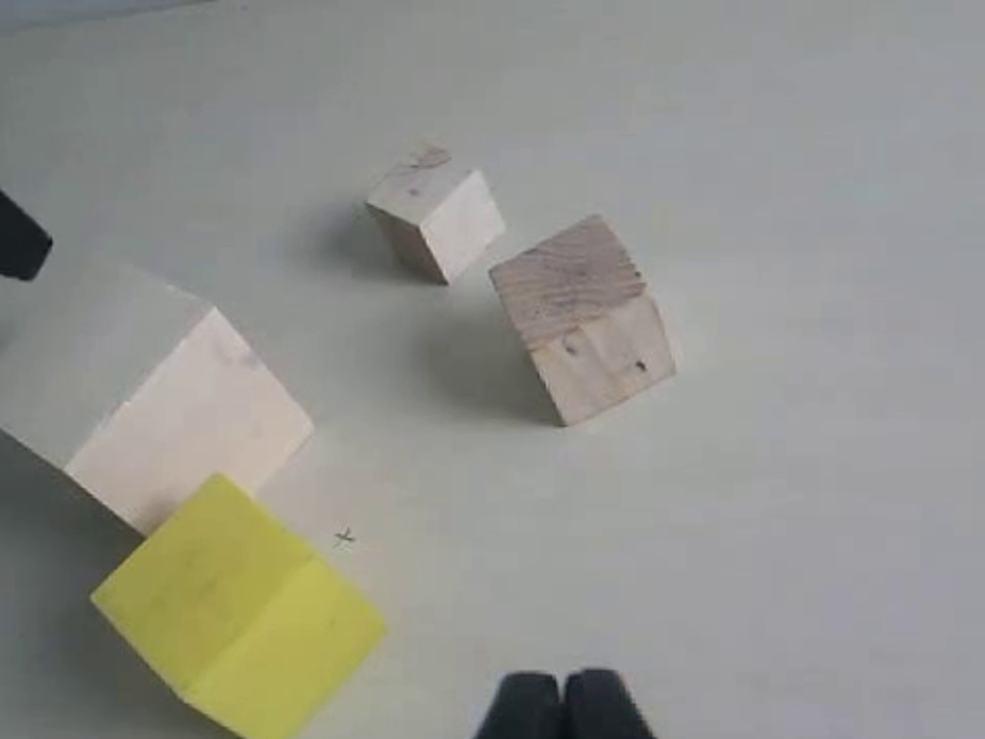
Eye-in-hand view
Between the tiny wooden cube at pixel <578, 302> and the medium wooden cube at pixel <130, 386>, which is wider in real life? the medium wooden cube
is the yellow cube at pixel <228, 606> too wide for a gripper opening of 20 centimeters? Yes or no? no
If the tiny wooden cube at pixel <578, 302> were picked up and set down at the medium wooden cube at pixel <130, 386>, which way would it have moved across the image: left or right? left
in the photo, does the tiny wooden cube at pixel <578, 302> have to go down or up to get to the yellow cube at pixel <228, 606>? down
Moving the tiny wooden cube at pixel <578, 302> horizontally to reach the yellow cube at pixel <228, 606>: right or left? left
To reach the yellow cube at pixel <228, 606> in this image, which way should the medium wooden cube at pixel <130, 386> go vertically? down
